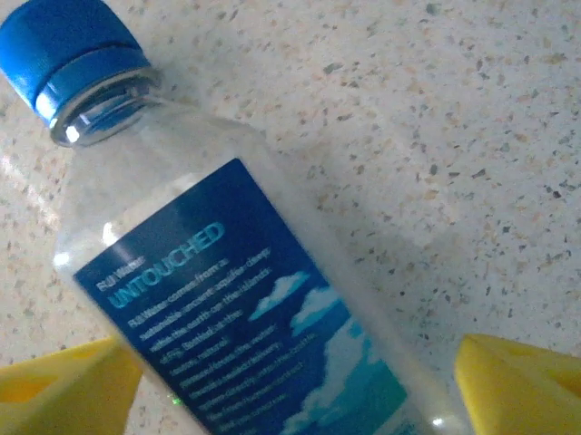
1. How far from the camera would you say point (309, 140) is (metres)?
Depth: 0.118 m.
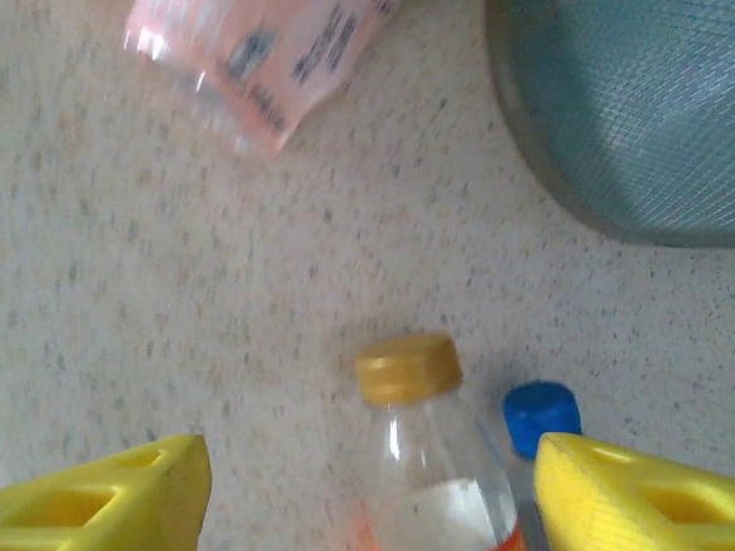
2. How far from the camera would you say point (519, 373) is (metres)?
Depth: 0.240 m.
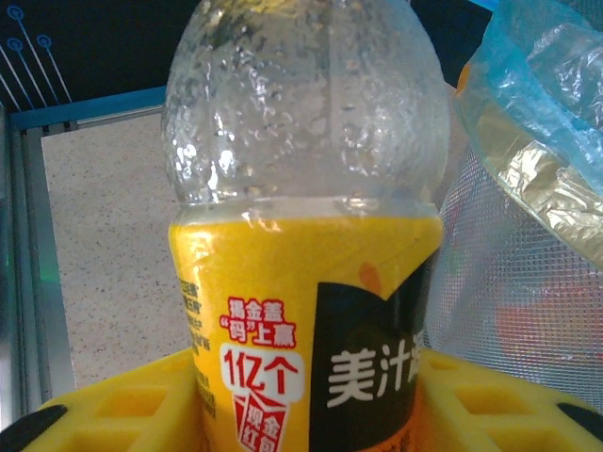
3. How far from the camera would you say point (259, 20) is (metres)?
Depth: 0.064 m.
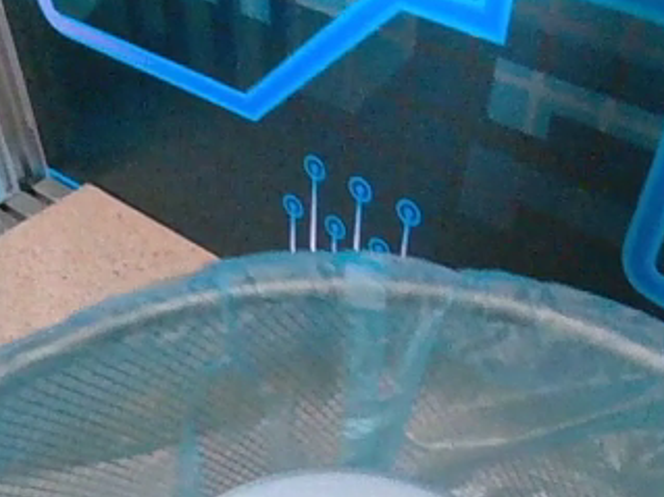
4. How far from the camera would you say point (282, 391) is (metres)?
Depth: 0.230 m.
